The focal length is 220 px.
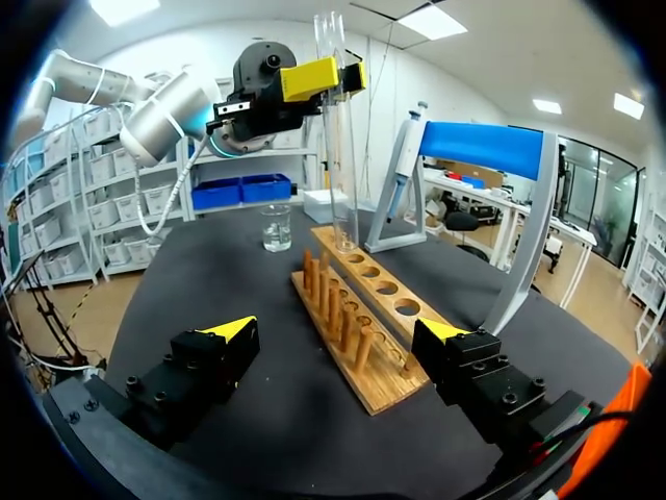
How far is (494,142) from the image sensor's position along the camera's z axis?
0.718 feet

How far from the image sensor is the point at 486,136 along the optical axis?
230 millimetres

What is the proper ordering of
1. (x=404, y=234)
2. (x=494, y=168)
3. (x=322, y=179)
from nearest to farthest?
(x=494, y=168) < (x=404, y=234) < (x=322, y=179)

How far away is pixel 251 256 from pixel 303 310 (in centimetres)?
19.5

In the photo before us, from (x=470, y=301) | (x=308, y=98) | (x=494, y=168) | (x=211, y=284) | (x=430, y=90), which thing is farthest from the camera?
(x=430, y=90)

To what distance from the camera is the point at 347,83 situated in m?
0.122

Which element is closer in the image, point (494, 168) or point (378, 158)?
point (494, 168)

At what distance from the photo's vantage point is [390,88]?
2.336m

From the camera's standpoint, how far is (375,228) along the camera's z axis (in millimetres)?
435

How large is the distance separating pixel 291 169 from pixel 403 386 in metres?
2.386

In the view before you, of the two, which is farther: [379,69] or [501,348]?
[379,69]

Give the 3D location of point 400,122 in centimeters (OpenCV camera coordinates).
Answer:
(85.7, -165.7, 259.4)

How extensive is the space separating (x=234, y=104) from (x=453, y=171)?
3454mm

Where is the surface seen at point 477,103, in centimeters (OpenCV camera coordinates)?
(281.2, -281.4, 307.3)

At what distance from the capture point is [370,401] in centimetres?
15.2

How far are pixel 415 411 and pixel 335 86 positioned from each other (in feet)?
0.883

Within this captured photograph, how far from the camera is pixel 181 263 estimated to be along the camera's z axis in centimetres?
37.4

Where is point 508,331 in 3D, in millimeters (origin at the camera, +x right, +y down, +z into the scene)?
(244, 126, 224)

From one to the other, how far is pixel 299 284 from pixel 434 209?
2.803 metres

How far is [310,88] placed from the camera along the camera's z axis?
0.370 ft

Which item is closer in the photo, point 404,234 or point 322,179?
point 404,234

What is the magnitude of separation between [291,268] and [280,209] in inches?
5.07

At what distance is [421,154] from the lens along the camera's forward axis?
0.342 meters
